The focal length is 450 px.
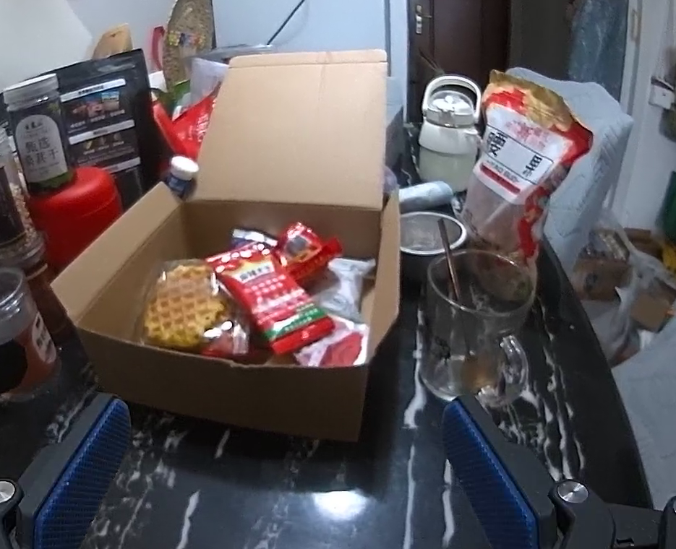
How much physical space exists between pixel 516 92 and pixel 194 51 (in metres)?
0.634

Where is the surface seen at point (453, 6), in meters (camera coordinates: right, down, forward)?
(1.065, -2.305, 3.269)

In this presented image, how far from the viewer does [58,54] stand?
0.535 meters

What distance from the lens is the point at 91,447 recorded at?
8.6 centimetres

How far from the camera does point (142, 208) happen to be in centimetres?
43.9

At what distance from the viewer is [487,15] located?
3247 millimetres

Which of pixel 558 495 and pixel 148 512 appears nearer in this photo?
pixel 558 495

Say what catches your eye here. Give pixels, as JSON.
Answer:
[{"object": "clear glass mug", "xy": [473, 337]}]

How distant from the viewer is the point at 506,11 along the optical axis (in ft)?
10.460

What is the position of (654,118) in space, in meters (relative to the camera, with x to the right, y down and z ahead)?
(1.463, -0.693, 1.557)

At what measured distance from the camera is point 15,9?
42.4cm

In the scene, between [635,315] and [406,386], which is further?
[635,315]

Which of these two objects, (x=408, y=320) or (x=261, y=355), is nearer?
(x=261, y=355)

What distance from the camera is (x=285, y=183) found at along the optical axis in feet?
1.637

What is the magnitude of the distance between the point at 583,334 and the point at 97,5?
37.46 inches

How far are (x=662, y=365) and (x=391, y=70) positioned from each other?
928 mm

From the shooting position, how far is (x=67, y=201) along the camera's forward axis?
0.383 metres

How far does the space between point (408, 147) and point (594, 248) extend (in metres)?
1.126
